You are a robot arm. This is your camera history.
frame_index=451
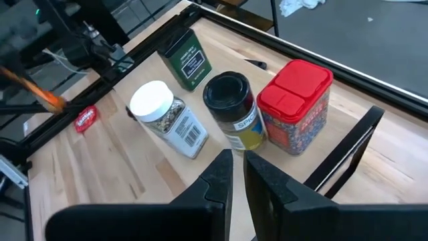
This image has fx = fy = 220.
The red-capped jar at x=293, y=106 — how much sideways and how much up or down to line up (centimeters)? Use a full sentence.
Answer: You point straight at the red-capped jar at x=293, y=106 after moving 5.6 centimetres right and 0.1 centimetres up.
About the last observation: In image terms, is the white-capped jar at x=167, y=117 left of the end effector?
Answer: Yes
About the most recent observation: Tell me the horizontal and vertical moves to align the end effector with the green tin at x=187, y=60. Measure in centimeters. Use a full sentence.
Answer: To point right at the green tin at x=187, y=60, I need to shift 5.6 centimetres left and 2.9 centimetres up.
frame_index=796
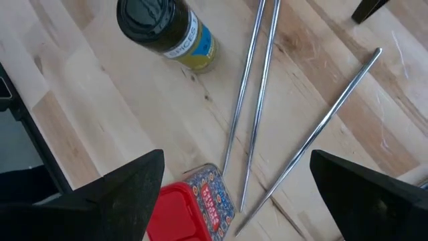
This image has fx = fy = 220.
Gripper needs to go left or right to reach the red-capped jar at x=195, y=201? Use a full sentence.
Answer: With respect to the fingers, the red-capped jar at x=195, y=201 is located on the left.
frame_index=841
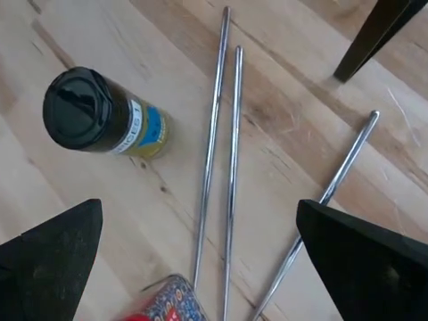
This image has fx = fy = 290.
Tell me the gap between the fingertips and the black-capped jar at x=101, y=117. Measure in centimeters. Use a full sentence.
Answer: The distance from the fingertips to the black-capped jar at x=101, y=117 is 7.5 centimetres.
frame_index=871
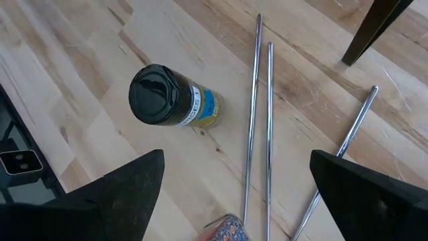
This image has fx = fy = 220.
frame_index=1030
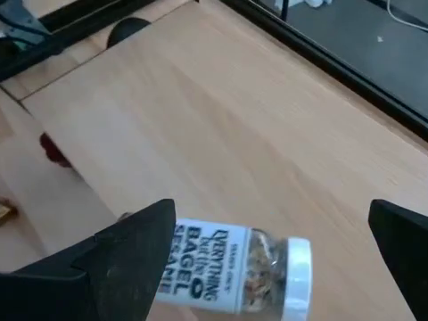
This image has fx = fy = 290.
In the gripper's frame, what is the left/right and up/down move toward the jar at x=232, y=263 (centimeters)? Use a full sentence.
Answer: The lateral and vertical move bringing the gripper in line with the jar at x=232, y=263 is 1.8 centimetres left and 4.2 centimetres down.
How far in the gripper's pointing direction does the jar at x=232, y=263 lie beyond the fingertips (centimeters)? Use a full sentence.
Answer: In the pointing direction, the distance still to close between the jaws and the jar at x=232, y=263 is 2.1 centimetres.
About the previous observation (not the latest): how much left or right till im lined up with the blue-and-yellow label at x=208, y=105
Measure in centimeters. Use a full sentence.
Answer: The lateral shift required before the jaws line up with the blue-and-yellow label at x=208, y=105 is 2.0 centimetres left.
